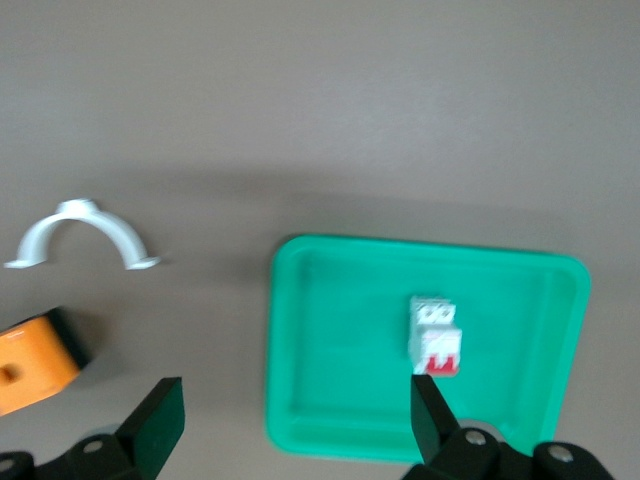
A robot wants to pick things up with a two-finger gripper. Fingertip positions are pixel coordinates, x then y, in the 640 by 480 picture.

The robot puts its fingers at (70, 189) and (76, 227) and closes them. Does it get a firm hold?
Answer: Yes

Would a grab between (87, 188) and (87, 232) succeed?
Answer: Yes

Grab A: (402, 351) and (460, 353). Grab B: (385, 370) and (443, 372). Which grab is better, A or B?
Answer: A

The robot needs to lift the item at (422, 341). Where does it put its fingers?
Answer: [[403, 351], [459, 322]]

